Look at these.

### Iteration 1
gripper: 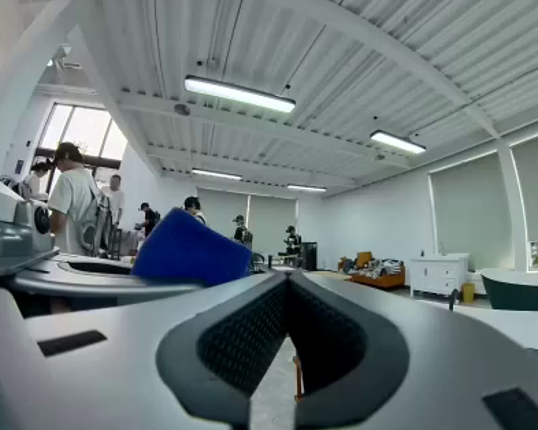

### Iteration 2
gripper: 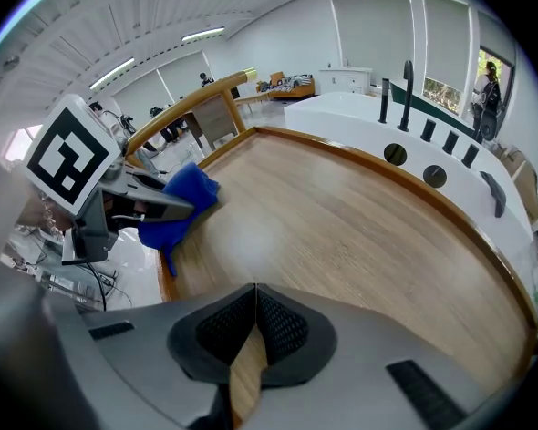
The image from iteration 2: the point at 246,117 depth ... 10 feet
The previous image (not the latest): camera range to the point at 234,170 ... 17 feet
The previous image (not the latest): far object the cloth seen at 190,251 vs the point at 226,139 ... the point at 226,139
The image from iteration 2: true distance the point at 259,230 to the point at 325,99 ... 4 feet
